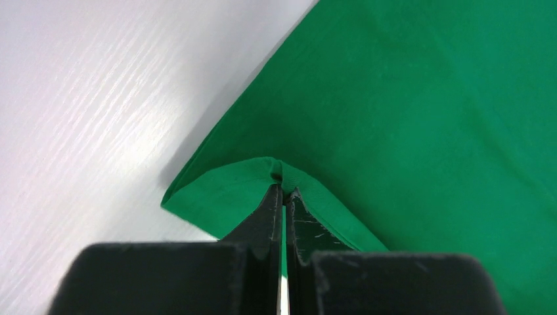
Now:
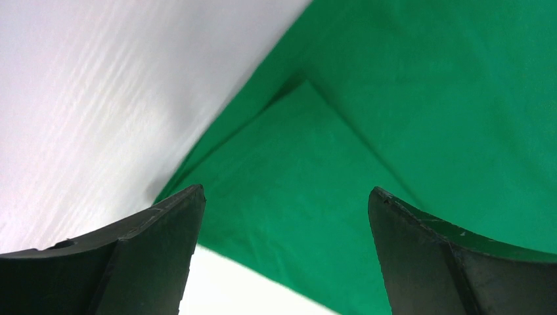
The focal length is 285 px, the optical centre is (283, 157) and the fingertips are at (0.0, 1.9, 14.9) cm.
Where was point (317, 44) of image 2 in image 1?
[316, 44]
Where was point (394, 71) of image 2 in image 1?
[380, 69]
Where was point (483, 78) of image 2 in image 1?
[453, 77]
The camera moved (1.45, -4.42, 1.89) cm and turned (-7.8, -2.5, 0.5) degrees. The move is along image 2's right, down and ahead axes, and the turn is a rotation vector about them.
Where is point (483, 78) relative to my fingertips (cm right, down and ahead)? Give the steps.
In image 1: (453, 77)
Lens distortion: small
With the camera's turn undone = (453, 77) rotated by (7.8, 2.5, -0.5) degrees = (479, 28)
Shift in y = 28 - 78 = -50 px
Pixels from centre = 28 - 157 = -129 px
Depth = (focal length · move down - pixels from centre · move ahead) / shift = (285 · (-4.42) - (-129) · 1.89) / (-50) = (-1259.7 - (-243.81)) / (-50) = -1015.89 / (-50) = 20.3 cm
Right of the camera ≈ 14.4 cm
Down from the camera ≈ -5.8 cm
From the fingertips = (right, down, depth) - fingertips = (14.4, -5.8, 20.3) - (0.0, 1.9, 14.9) = (14.4, -7.7, 5.4) cm
If I closed now, would that point be between the fingertips? no
